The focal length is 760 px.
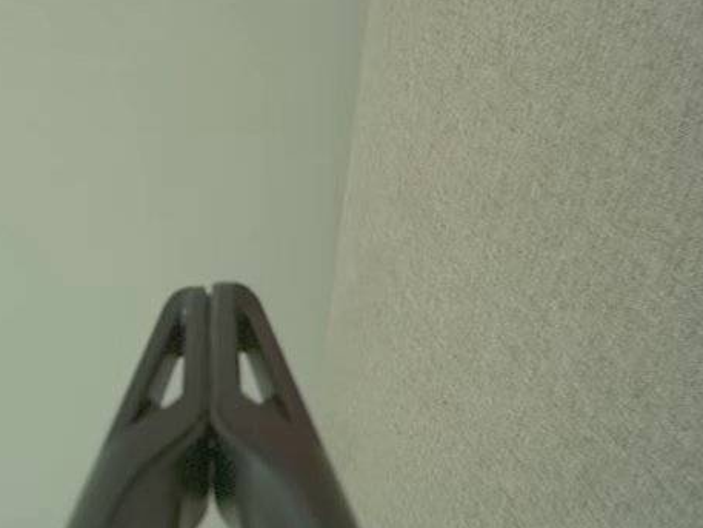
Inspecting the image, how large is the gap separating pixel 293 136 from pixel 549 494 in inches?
23.95

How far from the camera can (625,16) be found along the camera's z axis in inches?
8.34

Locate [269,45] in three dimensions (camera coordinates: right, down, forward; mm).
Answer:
(-81, -219, 758)

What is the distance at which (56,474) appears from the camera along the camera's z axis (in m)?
1.03

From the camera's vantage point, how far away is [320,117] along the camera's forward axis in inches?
32.16

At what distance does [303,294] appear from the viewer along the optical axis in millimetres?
945

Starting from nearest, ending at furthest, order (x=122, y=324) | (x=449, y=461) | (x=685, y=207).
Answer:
(x=685, y=207), (x=449, y=461), (x=122, y=324)

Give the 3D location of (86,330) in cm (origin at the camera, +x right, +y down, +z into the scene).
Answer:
(-32.6, 8.4, 90.4)

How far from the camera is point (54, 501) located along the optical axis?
3.474 feet

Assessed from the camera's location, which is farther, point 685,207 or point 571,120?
point 571,120

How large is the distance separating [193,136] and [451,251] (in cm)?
53.0

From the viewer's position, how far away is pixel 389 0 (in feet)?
1.30

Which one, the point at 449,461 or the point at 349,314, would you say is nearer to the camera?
the point at 449,461

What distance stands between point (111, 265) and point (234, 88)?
0.26 meters

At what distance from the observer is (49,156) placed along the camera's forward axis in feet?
2.52

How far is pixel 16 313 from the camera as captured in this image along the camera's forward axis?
0.87m

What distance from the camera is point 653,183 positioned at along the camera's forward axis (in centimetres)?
20.8

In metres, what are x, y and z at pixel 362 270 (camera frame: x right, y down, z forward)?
(0.005, 0.004, 0.452)

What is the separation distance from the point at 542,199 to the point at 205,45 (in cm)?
56.4

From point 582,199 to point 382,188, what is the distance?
0.18 metres

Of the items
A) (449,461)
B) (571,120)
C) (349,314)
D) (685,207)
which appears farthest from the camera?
(349,314)

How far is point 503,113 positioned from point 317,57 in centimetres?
53.6

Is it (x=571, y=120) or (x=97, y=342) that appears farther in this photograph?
(x=97, y=342)
